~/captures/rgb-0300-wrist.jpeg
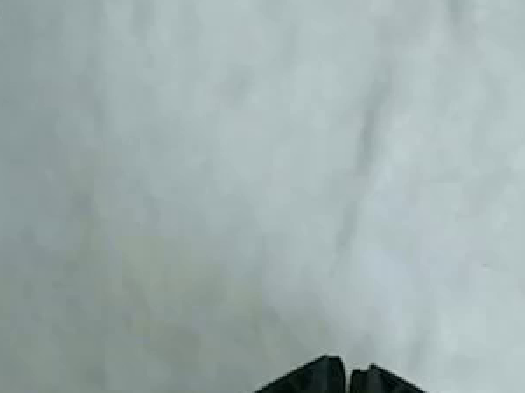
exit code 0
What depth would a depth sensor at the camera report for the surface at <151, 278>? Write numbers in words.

Fifteen centimetres.

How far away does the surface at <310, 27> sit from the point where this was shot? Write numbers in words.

Sixteen centimetres.

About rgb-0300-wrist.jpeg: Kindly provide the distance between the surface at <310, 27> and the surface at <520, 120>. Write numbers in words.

Four centimetres.

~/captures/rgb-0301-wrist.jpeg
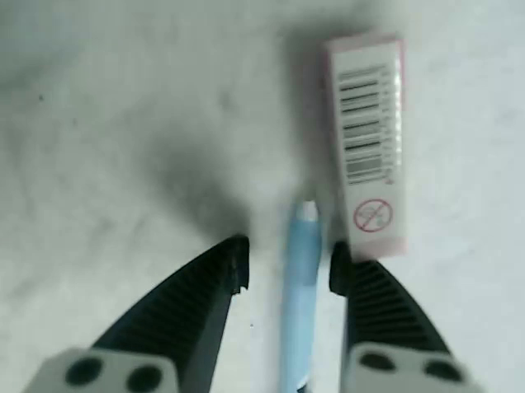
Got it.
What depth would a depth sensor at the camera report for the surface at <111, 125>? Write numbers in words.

Thirteen centimetres.

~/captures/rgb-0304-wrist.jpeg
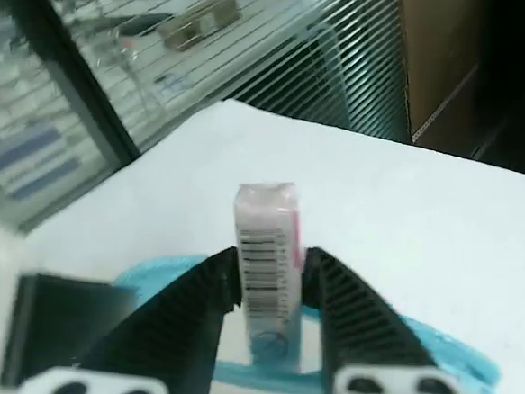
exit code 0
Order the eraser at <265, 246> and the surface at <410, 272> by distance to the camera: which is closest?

The eraser at <265, 246>.

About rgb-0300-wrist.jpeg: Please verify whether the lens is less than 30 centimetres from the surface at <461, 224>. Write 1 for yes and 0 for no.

1

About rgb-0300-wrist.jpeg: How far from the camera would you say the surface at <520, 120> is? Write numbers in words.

Fifteen centimetres.

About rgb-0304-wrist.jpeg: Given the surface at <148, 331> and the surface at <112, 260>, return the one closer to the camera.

The surface at <148, 331>.

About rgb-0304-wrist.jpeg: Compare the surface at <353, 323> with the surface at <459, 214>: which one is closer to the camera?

The surface at <353, 323>.

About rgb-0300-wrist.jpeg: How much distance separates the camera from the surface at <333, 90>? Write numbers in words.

Fifteen centimetres.

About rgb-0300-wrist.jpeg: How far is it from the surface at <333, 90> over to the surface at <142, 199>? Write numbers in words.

Four centimetres.

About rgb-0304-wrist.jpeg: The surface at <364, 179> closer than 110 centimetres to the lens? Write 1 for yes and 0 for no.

1

